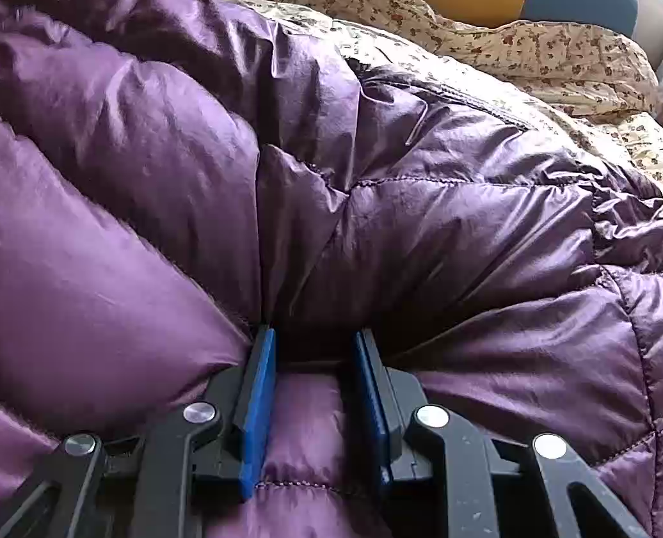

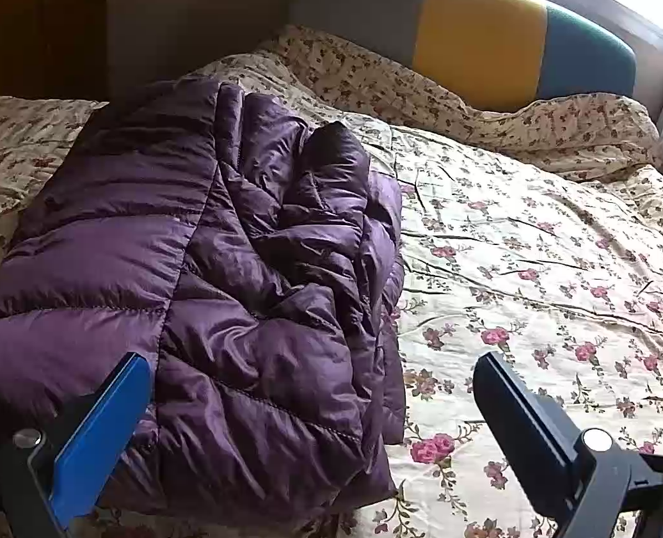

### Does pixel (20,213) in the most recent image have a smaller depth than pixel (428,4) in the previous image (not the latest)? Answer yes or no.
Yes.

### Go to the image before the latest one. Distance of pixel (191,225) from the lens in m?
0.106

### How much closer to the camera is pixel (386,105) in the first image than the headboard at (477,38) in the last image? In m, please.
0.742

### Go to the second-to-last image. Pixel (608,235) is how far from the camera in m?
0.136

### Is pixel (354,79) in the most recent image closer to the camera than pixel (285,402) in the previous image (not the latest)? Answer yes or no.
No.

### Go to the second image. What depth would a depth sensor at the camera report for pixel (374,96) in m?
0.989

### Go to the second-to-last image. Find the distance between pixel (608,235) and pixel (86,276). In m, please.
0.184

